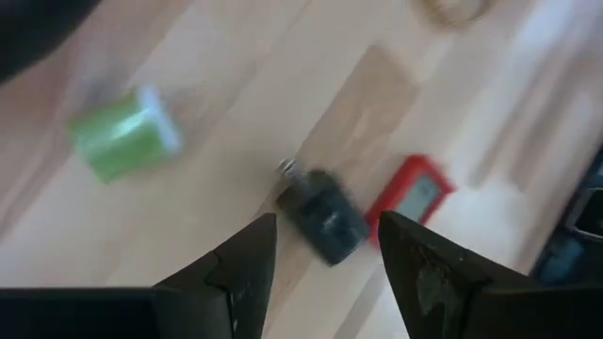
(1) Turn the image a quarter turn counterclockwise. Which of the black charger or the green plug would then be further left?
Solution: the green plug
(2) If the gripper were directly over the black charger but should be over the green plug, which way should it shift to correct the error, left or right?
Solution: left
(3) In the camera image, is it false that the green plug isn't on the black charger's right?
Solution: no
